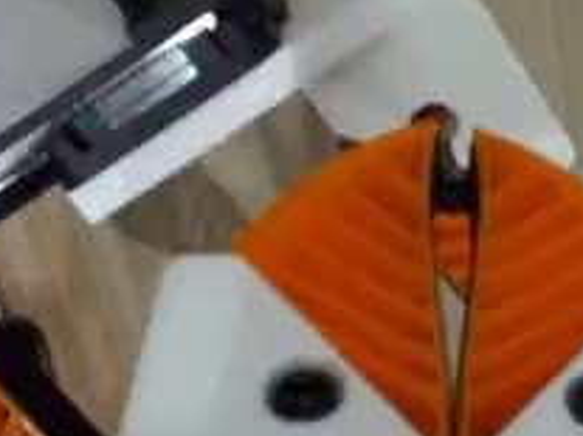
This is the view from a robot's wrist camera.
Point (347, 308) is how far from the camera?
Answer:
15.7 centimetres
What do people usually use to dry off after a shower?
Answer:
a towel
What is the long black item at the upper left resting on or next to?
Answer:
a white object
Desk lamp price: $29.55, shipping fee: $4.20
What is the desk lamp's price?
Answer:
$29.55
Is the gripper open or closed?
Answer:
nearly closed, with a narrow gap
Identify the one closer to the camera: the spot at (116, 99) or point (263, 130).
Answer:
the spot at (116, 99)
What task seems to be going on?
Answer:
unclear, perhaps gripping a small dark object
